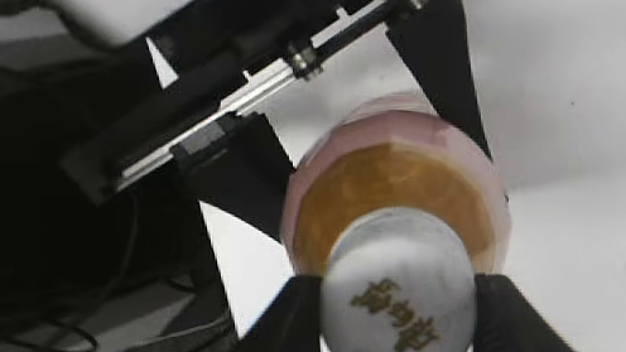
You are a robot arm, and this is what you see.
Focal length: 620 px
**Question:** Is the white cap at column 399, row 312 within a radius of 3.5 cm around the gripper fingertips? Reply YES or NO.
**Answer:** YES

